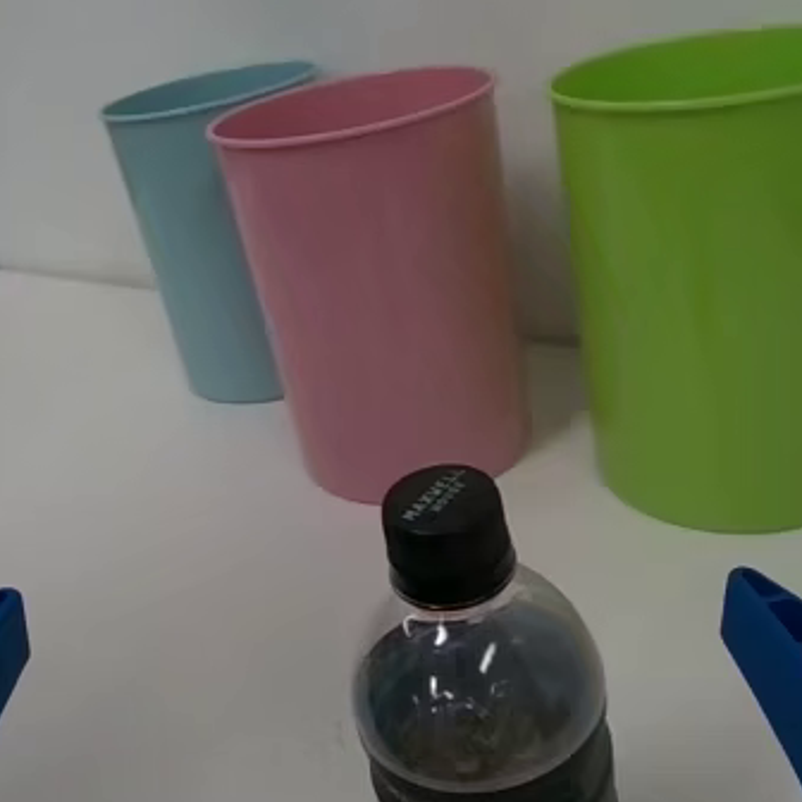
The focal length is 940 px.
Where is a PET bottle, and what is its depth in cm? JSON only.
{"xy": [495, 762], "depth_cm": 22.6}
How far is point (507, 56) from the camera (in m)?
0.623
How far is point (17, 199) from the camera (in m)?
1.062
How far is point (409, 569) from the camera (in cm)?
22.5
